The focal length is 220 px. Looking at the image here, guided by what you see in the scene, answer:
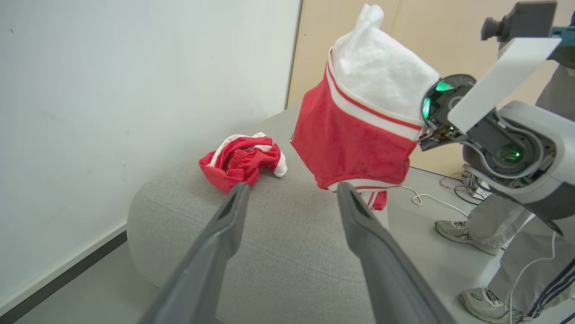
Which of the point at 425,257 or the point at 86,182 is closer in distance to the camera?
the point at 86,182

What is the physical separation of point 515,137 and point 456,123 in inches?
1.88

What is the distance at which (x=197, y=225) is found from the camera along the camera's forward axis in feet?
1.345

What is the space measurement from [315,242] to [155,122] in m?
0.629

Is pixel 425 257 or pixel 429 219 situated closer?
pixel 425 257

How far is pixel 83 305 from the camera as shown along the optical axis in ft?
1.717

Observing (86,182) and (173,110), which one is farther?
(173,110)

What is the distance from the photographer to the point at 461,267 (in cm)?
84.5

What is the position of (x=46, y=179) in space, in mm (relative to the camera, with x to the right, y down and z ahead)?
(-543, 15, 460)

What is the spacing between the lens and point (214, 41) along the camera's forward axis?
0.822 metres

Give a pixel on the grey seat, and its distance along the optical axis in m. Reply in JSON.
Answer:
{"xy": [278, 252], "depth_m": 0.379}

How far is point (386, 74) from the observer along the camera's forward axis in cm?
19.7

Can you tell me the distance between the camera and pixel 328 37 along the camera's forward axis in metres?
1.396

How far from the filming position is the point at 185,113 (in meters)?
0.800

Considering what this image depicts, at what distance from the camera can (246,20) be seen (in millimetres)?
962

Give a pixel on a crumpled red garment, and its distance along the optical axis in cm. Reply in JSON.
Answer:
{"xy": [242, 162], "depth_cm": 46.0}

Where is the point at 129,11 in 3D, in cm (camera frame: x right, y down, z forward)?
(-39.6, -40.0, 51.6)

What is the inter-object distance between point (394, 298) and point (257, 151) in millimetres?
418

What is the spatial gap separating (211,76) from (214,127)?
0.710 feet
